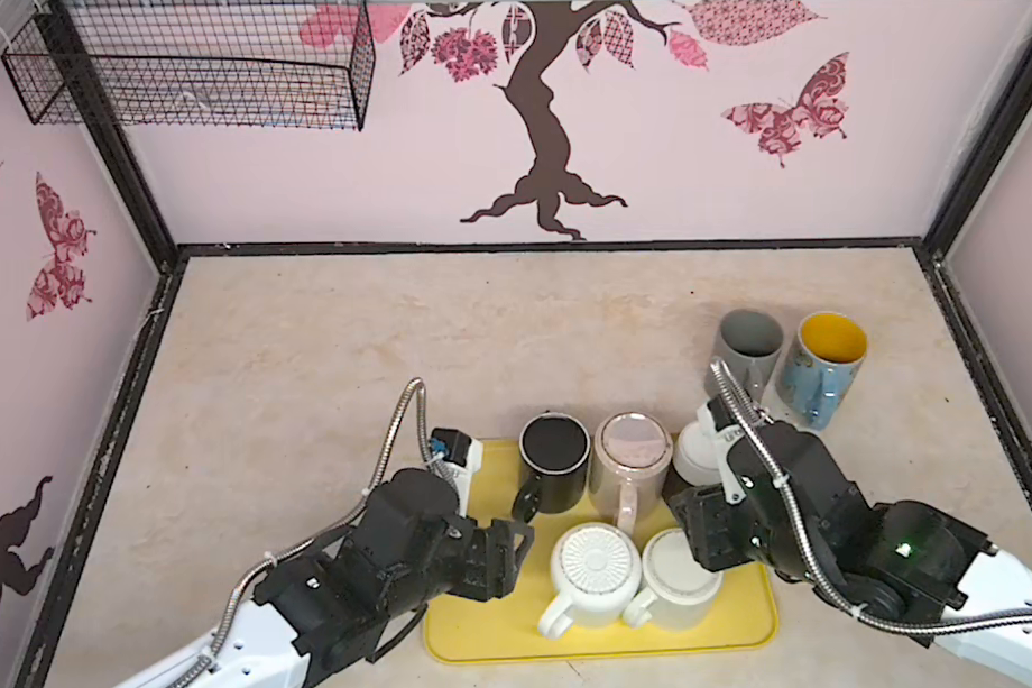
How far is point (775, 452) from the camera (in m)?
0.567
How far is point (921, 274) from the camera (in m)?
1.209
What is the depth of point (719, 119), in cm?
113.8
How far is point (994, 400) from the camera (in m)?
1.114
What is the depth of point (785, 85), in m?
1.100
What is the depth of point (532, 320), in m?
1.151
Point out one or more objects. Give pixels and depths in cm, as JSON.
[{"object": "pink beige mug", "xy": [628, 470], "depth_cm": 87.4}, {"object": "white ribbed mug", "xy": [596, 571], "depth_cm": 82.2}]
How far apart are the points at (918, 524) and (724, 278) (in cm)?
68.4
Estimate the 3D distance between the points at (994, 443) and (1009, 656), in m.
0.607
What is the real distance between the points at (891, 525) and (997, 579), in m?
0.069
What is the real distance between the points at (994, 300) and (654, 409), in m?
0.575
